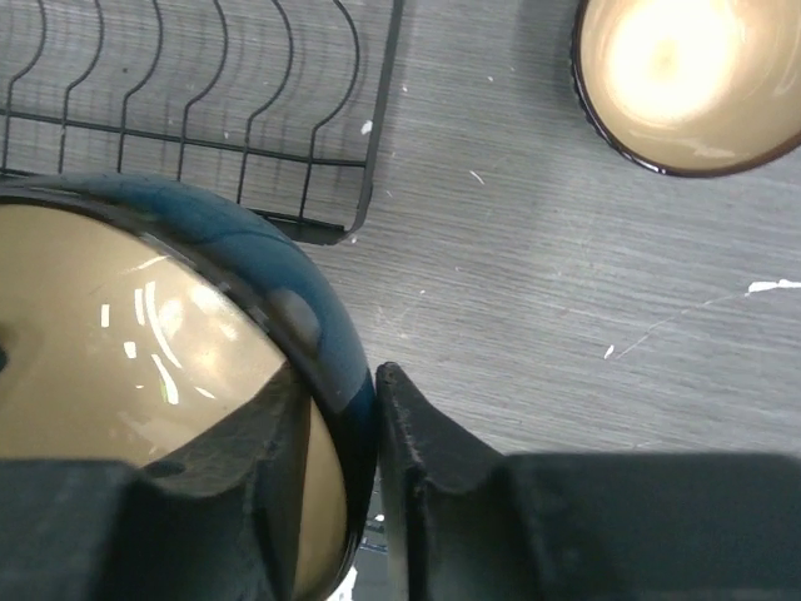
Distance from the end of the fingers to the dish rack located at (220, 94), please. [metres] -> 0.219 m.
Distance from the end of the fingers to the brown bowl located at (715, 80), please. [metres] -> 0.236 m.
